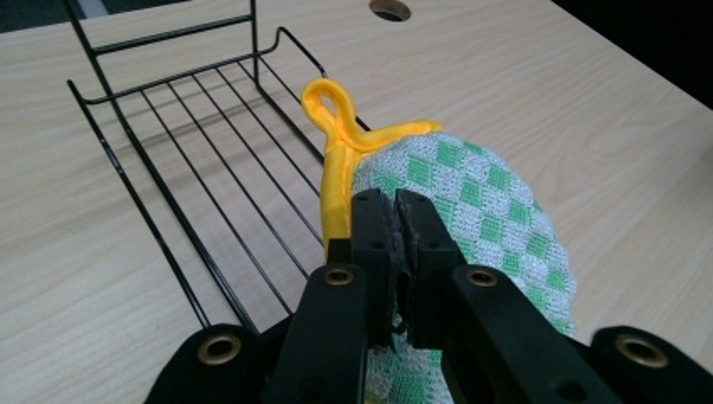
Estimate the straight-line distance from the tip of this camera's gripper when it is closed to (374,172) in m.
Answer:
0.023

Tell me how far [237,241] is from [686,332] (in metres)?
0.310

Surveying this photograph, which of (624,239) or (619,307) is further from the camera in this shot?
(624,239)

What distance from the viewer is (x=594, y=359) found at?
5.8 centimetres

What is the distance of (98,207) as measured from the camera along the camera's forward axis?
0.736 feet

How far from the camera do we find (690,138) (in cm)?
38.5

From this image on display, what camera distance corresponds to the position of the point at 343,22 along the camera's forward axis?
14.94 inches

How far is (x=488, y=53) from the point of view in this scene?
39.7 cm

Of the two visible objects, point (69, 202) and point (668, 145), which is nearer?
point (69, 202)

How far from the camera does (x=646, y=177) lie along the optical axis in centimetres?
33.5

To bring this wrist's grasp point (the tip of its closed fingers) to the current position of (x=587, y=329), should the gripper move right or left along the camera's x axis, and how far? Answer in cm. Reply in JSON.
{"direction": "right", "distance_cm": 14.2}

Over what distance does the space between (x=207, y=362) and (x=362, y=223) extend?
0.047 meters

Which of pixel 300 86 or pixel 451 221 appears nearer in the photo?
pixel 451 221

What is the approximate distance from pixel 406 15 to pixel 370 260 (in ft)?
1.344

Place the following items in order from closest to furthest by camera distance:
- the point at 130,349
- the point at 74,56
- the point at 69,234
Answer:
the point at 130,349, the point at 69,234, the point at 74,56

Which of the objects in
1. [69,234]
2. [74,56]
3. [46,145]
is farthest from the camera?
[74,56]

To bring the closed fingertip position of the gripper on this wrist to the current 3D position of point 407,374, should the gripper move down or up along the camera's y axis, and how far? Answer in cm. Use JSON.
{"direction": "down", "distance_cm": 3.6}

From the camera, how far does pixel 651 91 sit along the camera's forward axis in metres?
0.424

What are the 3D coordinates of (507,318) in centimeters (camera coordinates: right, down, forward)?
(2.5, 1.9, 6.0)

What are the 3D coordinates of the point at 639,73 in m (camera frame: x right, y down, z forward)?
(0.348, -0.156, 0.440)

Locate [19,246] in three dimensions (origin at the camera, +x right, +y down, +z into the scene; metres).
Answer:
(-0.189, 0.026, 0.204)

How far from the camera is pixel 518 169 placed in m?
0.307

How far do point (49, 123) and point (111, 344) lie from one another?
0.551 ft

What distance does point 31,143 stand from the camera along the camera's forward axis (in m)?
0.241

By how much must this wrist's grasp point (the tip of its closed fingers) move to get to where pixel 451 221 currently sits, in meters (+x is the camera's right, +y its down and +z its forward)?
(0.023, 0.000, 0.015)

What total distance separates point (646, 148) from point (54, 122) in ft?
1.683
